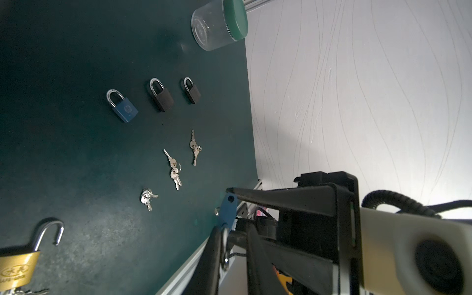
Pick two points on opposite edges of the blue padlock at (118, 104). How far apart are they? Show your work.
True size ~ 2.4 cm
Opposite edges: (113, 110), (127, 98)
Size in the image = sqrt((127 - 113)**2 + (110 - 98)**2) = 18 px
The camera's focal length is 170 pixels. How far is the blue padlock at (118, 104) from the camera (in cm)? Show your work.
Distance from the camera = focal length * true size / size in the image = 170 * 2.4 / 18 = 22.7 cm
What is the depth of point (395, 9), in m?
0.529
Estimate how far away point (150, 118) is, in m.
0.276
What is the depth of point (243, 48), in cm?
66.3
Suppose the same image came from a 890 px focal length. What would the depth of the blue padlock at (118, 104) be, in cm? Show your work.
Distance from the camera = focal length * true size / size in the image = 890 * 2.4 / 18 = 118.7 cm
